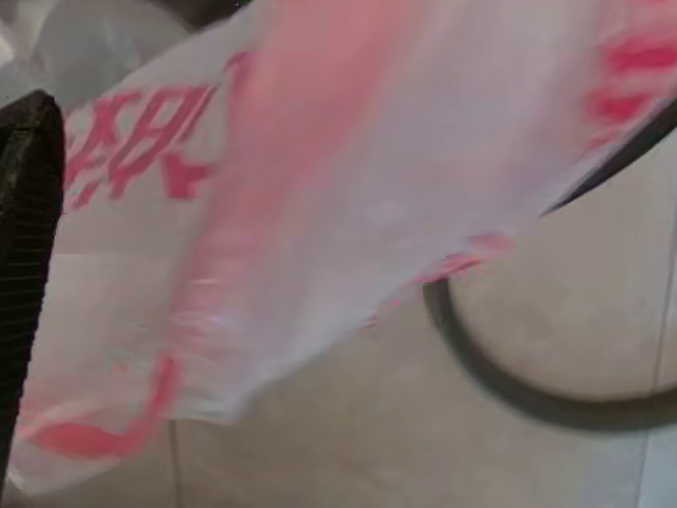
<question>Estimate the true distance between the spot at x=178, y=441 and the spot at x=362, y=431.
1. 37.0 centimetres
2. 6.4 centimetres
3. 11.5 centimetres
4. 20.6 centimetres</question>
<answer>3. 11.5 centimetres</answer>
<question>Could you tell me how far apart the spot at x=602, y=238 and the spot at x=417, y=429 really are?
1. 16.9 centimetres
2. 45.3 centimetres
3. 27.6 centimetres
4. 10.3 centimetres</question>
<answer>1. 16.9 centimetres</answer>
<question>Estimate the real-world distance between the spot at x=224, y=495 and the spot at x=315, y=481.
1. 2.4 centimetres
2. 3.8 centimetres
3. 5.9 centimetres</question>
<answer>3. 5.9 centimetres</answer>
